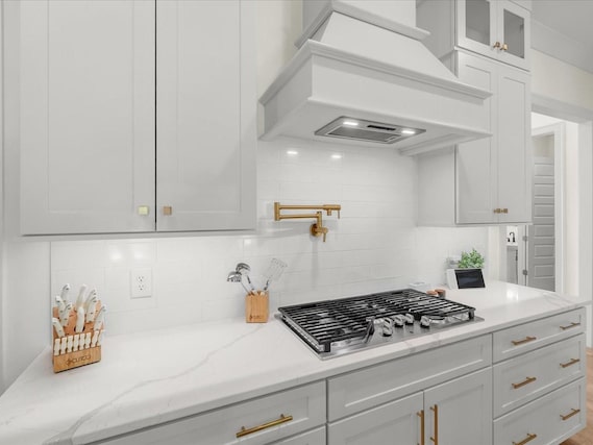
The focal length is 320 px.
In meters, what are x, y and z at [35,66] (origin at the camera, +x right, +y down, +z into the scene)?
(-0.85, -0.51, 1.07)

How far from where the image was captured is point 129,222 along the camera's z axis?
1188 millimetres

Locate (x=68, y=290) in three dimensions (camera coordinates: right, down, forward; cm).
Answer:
(-87, 26, 126)

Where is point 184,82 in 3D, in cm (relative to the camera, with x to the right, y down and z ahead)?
(-43, -54, 125)

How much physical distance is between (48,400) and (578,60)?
4618 millimetres

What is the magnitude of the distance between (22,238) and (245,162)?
31.2 inches

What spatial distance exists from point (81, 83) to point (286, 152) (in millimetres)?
980

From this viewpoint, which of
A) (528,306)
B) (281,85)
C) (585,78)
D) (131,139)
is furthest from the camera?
(585,78)

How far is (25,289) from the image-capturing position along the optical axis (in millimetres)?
1301

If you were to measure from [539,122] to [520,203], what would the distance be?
261 centimetres

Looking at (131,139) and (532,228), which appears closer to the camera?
(131,139)

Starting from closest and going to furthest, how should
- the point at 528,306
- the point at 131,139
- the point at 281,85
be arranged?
the point at 131,139, the point at 281,85, the point at 528,306

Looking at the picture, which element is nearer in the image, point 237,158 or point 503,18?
point 237,158

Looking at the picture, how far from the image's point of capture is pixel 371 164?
2.07m

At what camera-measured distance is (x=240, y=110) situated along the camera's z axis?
4.39ft

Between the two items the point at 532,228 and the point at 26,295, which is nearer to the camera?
the point at 26,295

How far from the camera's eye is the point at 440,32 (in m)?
2.00

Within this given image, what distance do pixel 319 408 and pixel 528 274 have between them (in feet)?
13.3

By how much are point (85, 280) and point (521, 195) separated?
2669mm

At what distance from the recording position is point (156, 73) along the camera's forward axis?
121cm

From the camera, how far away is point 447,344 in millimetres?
1416

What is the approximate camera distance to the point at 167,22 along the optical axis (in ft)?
4.02

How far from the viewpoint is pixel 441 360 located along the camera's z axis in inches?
55.7
